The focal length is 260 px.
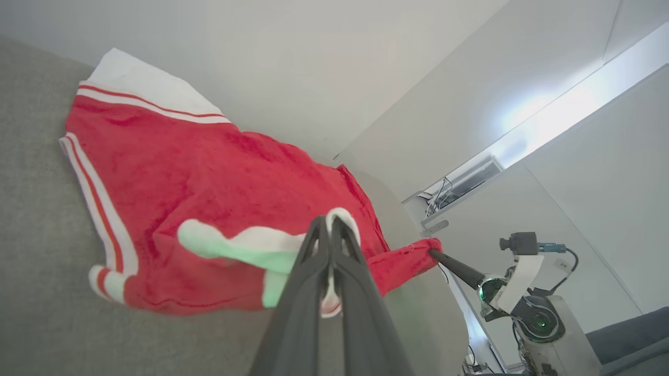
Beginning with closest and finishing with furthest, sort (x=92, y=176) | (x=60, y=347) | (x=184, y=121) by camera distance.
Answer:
1. (x=60, y=347)
2. (x=92, y=176)
3. (x=184, y=121)

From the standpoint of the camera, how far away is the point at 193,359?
6.63 inches

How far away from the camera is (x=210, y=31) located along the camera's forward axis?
42.3 centimetres

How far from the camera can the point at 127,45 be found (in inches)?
15.18

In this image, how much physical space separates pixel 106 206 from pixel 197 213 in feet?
0.212

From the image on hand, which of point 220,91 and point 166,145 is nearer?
point 166,145

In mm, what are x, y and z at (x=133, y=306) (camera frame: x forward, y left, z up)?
(161, 130, -84)

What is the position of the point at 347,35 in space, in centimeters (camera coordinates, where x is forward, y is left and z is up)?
(53.2, -3.2, 30.3)

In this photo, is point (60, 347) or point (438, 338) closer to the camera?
point (60, 347)

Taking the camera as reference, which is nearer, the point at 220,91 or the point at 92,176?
the point at 92,176

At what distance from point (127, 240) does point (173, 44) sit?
1.235 feet

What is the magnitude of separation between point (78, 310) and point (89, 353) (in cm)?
2.6

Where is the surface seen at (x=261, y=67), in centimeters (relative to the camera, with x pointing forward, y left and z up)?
(51.6, 14.5, 22.7)

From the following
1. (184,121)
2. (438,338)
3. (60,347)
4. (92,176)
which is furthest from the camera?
(438,338)

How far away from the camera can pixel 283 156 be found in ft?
1.303

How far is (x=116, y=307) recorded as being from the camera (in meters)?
0.155

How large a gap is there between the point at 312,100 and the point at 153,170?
1.540 feet

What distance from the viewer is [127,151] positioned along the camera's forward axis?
214mm

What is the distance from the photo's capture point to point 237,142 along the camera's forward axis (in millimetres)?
334

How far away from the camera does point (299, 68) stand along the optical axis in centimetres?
55.3

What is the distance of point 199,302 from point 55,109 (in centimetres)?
20.6

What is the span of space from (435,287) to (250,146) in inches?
18.46

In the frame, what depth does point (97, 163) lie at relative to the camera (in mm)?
195
